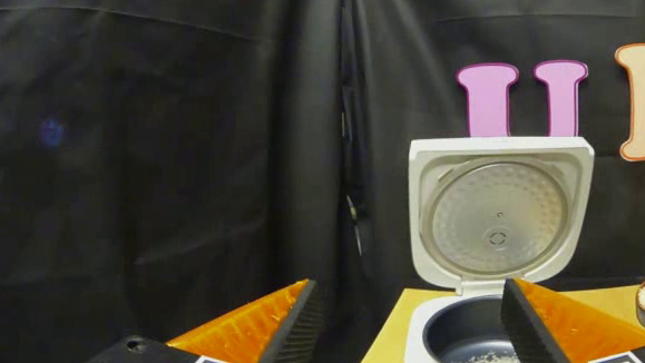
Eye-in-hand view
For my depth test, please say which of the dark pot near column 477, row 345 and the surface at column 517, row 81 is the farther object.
The surface at column 517, row 81.
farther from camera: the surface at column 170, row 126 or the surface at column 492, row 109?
The surface at column 492, row 109.
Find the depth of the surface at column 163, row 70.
49.1 centimetres.
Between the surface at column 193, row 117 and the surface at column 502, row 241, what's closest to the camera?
The surface at column 502, row 241.
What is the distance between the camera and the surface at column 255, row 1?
63.4 centimetres.
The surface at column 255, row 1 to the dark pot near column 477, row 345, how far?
79.4 centimetres.
